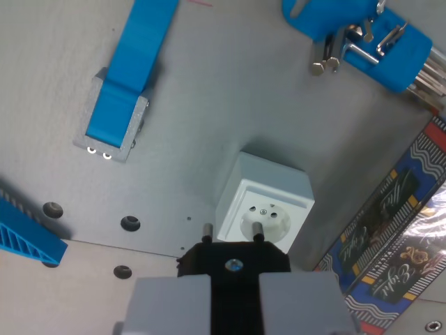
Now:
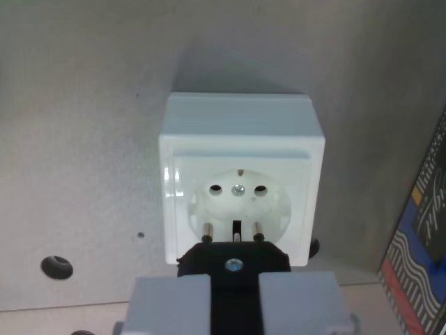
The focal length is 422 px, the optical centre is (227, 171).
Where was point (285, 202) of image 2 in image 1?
[286, 224]
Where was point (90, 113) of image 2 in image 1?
[194, 148]
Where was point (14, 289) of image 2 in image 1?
[96, 230]
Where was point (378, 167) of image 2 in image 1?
[328, 218]
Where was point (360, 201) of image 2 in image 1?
[314, 232]
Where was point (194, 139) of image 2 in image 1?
[257, 185]
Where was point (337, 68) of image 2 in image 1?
[325, 165]
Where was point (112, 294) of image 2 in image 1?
[155, 248]
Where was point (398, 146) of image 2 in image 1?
[341, 210]
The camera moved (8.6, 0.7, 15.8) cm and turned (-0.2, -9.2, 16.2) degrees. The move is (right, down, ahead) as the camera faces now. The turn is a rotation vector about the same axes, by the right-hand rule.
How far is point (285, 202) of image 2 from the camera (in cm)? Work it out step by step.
Match in image 1: (286, 224)
Lens distortion: small
Corrected for the turn = (286, 224) rotated by (0.2, 9.2, -16.2) degrees = (369, 195)
Disparity in x = 369 - 285 = 84 px
Pixels from centre = 369 - 227 = 142 px
Depth = (focal length * move right - pixels from centre * move ahead) / disparity = (422 * 8.6 - 142 * 15.8) / 84 = (3629.2 - 2243.6) / 84 = 1385.6 / 84 = 16.5 cm
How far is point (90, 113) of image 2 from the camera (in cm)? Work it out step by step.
Match in image 1: (194, 148)
Lens distortion: small
Corrected for the turn = (194, 148) rotated by (0.2, 9.2, -16.2) degrees = (256, 147)
Disparity in x = 256 - 90 = 166 px
Pixels from centre = 256 - 227 = 29 px
Depth = (focal length * move right - pixels from centre * move ahead) / disparity = (422 * 8.6 - 29 * 15.8) / 166 = (3629.2 - 458.2) / 166 = 3171 / 166 = 19.1 cm
